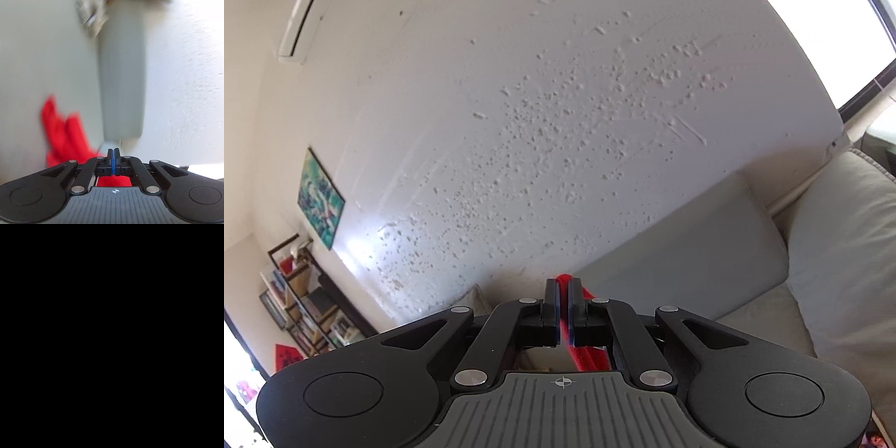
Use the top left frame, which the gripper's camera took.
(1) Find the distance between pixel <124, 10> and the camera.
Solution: 491 millimeters or so.
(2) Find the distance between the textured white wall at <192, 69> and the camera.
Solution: 655 millimeters or so.
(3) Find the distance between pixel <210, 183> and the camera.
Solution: 49 millimeters or so.
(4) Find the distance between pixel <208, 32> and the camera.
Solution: 542 millimeters or so.
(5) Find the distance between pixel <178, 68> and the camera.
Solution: 652 millimeters or so.
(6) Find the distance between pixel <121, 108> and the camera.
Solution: 674 millimeters or so.
